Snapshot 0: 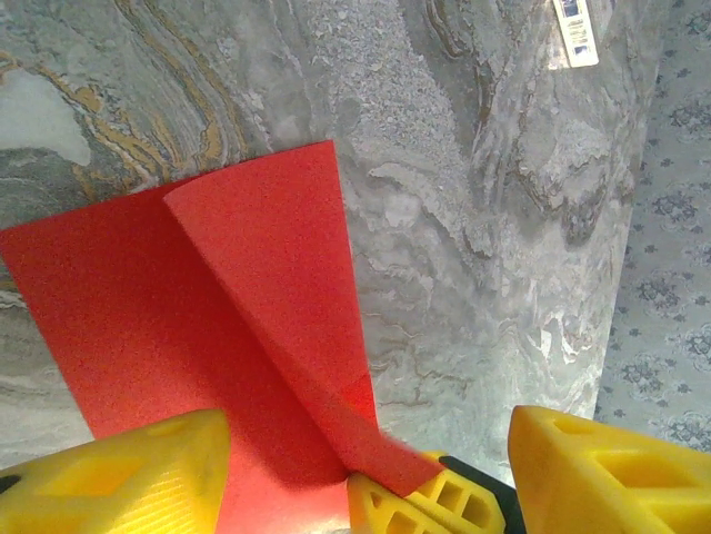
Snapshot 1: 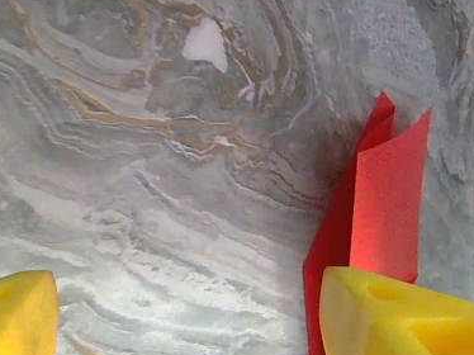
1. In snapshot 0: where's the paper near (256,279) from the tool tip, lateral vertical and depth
left: 35 mm, up: 8 mm, forward: 56 mm
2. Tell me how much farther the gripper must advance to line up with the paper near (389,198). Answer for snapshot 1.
136 mm
